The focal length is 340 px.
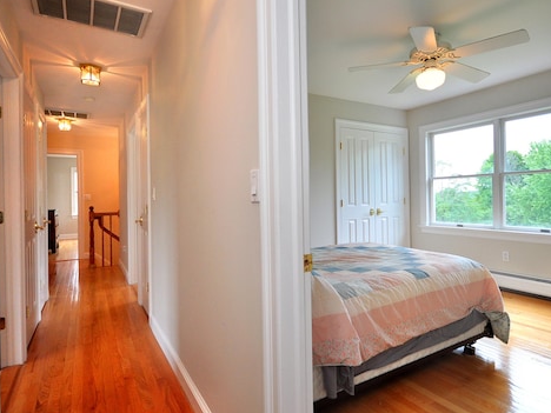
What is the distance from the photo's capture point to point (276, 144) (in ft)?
3.46

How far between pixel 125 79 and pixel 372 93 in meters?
2.86

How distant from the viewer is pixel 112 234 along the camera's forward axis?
5957 millimetres

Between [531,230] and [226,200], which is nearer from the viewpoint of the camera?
[226,200]

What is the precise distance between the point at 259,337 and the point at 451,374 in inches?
65.0

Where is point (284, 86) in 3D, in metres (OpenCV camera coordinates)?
(0.03, -0.38, 1.05)

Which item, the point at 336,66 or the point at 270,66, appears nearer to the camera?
the point at 270,66

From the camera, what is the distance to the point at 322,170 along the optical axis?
14.2 ft

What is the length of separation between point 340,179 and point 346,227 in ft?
2.14

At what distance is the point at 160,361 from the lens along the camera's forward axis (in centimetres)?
247

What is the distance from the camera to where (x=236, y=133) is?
132cm

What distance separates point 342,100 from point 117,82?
2.70 metres

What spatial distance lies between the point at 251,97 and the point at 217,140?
0.39m

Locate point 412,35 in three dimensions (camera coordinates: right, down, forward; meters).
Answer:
(0.99, -1.23, 2.35)

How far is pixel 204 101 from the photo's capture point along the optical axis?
169cm

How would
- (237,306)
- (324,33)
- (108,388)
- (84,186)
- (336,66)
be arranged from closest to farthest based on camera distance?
(237,306), (108,388), (324,33), (336,66), (84,186)

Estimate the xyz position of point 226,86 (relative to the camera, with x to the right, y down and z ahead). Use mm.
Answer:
(-201, -501, 1407)

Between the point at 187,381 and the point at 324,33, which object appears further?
the point at 324,33

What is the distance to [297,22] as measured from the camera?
106cm

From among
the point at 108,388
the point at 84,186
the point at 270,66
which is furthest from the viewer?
the point at 84,186

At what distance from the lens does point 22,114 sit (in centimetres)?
252

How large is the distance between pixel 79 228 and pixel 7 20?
490 centimetres

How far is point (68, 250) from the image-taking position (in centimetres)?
786
